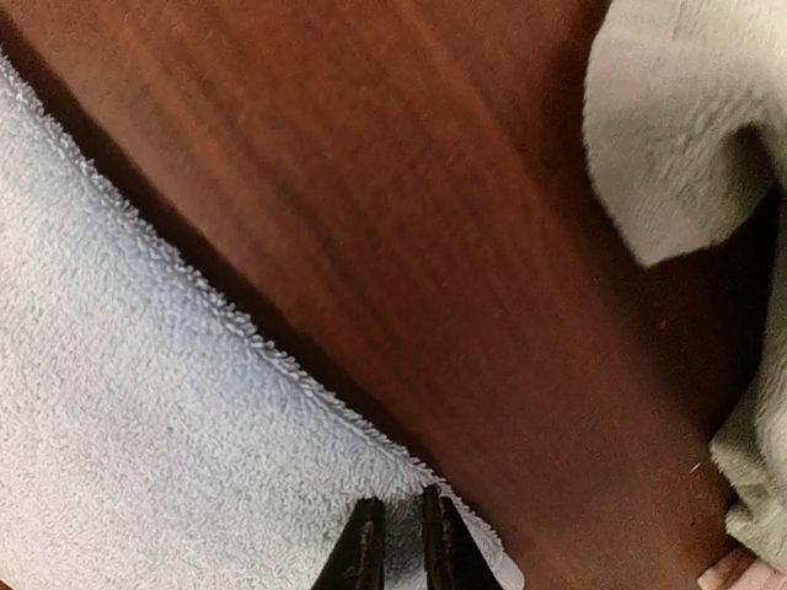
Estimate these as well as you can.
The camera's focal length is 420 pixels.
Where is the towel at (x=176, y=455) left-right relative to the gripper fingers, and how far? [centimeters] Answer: 4.9 cm to the left.
